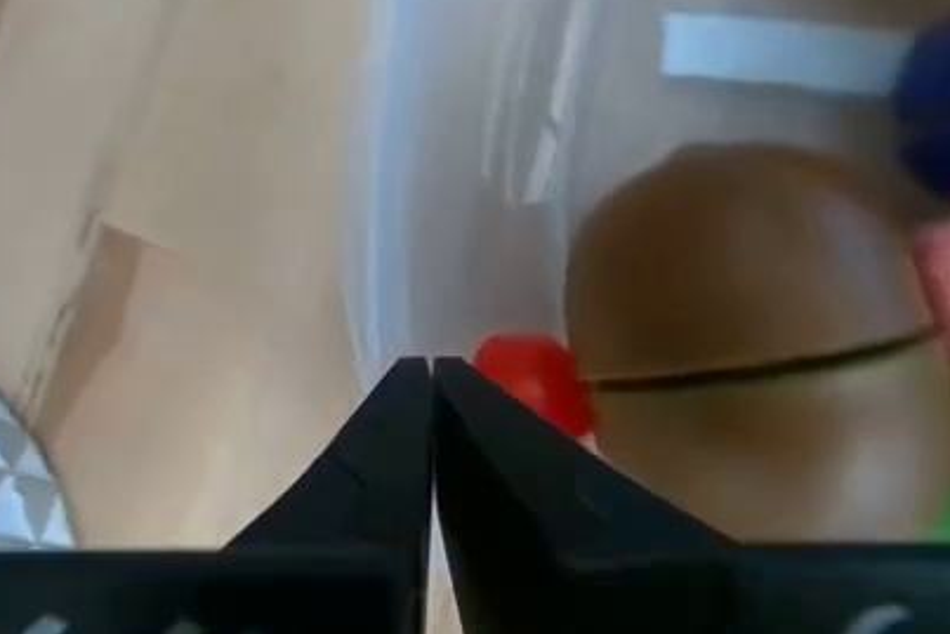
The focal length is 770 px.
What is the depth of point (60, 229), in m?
0.18
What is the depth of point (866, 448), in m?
0.11
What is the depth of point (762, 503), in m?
0.11
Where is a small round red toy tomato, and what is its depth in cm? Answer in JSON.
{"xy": [524, 361], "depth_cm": 14.4}
